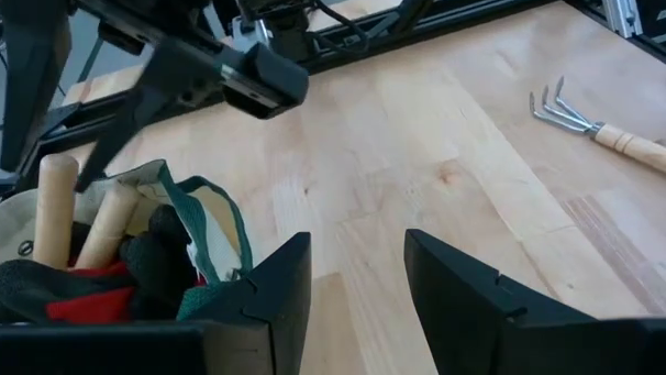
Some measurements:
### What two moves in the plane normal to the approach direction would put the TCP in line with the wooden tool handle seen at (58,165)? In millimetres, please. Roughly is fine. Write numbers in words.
left: one hundred thirty-five millimetres, up: five millimetres

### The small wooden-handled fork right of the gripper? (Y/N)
Y

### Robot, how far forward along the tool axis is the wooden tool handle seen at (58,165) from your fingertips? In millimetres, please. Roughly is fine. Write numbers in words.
sixty-two millimetres

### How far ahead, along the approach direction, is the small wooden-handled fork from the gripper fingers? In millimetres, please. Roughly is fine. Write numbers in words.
one hundred eighty-one millimetres

